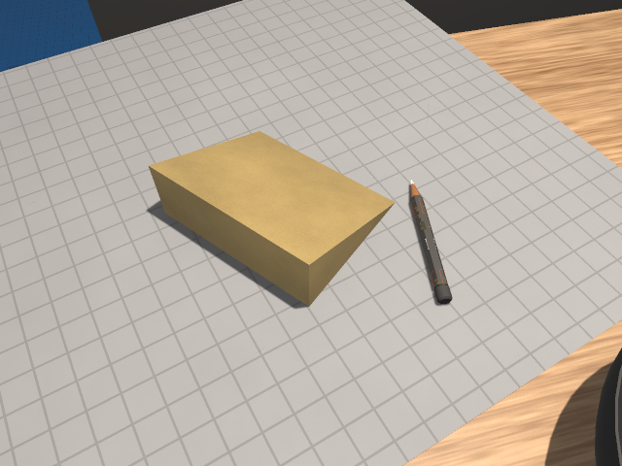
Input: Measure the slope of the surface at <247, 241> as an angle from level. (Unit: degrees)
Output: 90°
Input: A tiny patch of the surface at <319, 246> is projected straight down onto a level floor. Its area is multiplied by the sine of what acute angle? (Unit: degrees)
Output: 65°
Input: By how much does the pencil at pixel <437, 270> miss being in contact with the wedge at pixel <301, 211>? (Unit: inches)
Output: 0.4in
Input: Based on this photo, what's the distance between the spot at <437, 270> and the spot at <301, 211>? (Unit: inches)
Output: 3.3in
